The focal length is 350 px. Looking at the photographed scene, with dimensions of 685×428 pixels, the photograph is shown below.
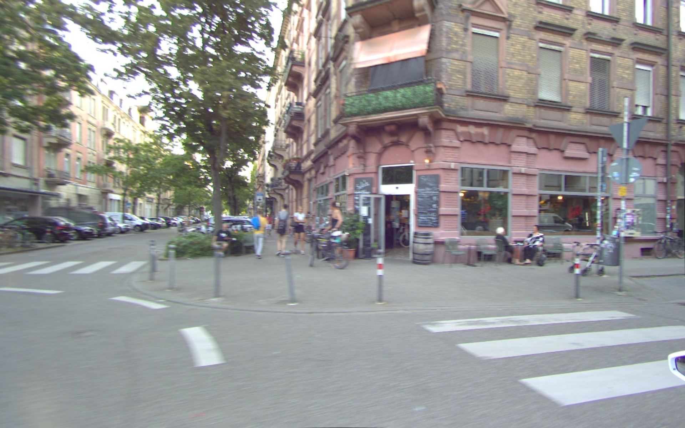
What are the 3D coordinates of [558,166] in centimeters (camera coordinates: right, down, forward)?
(770, -173, 1268)

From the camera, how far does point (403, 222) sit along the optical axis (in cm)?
1506

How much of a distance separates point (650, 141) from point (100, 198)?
50851 mm

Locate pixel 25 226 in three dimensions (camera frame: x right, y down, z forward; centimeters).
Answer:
(-1519, 44, 1667)

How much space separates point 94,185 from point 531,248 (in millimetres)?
44963

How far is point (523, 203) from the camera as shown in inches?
482

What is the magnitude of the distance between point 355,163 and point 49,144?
32.0 metres

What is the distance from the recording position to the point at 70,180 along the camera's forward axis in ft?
112

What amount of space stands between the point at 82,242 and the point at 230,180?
76.6ft

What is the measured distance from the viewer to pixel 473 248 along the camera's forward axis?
11.5 metres

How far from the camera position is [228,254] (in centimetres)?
1330

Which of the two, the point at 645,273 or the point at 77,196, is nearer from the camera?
the point at 645,273

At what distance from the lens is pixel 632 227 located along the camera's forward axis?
43.9 feet

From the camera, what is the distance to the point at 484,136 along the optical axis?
37.6 ft

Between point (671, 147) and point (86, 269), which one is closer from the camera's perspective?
point (86, 269)

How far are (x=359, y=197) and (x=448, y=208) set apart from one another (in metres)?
2.90

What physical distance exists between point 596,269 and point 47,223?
24.3m

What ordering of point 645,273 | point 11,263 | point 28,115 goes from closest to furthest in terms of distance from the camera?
point 645,273, point 11,263, point 28,115

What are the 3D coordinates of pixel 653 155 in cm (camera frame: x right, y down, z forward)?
(1239, -236, 1413)

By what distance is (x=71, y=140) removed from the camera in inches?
1268

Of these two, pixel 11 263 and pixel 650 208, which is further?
pixel 650 208

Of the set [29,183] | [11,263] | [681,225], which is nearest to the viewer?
[11,263]

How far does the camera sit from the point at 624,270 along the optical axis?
9.67 meters
